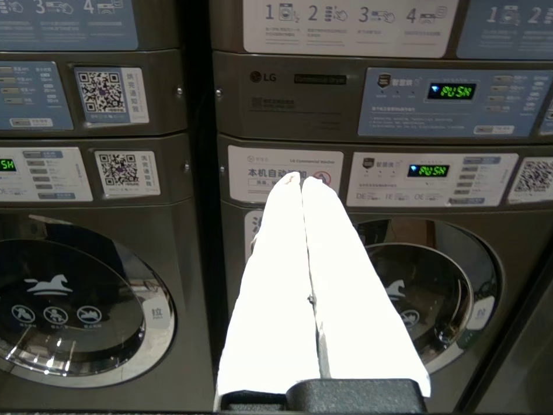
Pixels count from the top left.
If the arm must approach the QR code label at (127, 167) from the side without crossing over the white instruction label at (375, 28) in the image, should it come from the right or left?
Left
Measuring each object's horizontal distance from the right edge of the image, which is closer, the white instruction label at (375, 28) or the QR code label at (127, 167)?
The white instruction label
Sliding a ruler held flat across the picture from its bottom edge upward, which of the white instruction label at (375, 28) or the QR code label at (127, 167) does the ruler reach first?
The QR code label
